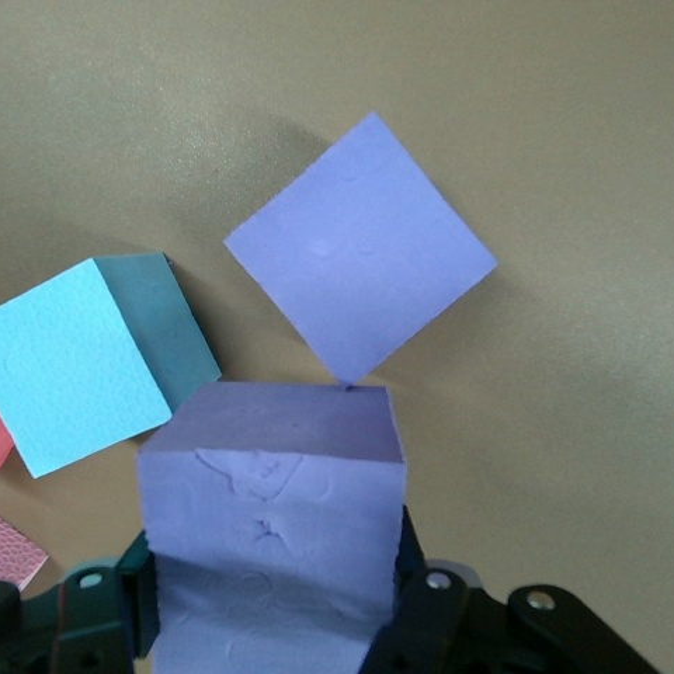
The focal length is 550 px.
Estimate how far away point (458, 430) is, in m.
0.238
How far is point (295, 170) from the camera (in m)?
0.223
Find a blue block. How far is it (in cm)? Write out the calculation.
Pixel: (84, 361)
Edges: (50, 278), (132, 435)
Span in pixels = sqrt((132 - 50)^2 + (435 - 278)^2) = 177 px
Real span ≈ 5.9 cm
Distance = focal length * real span / span in pixels = 550 * 5.9 / 177 = 18.3 cm
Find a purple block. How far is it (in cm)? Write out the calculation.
Pixel: (273, 483)
Edges: (144, 527), (400, 529)
Span in pixels = sqrt((400 - 144)^2 + (529 - 527)^2) = 256 px
Real span ≈ 5.8 cm
Distance = focal length * real span / span in pixels = 550 * 5.8 / 256 = 12.5 cm
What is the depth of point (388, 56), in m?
0.212
